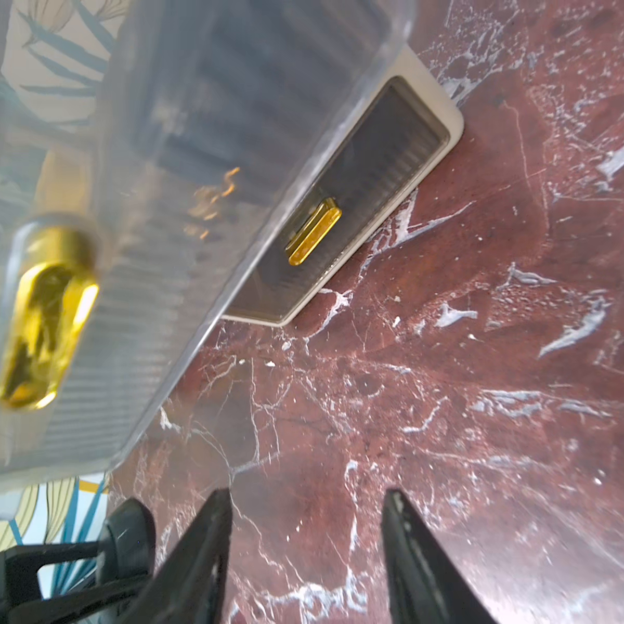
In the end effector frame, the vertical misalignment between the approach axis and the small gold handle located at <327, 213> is 1.5 inches up.
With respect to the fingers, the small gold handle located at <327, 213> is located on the right.
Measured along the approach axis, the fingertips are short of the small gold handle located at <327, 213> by 6.5 inches.
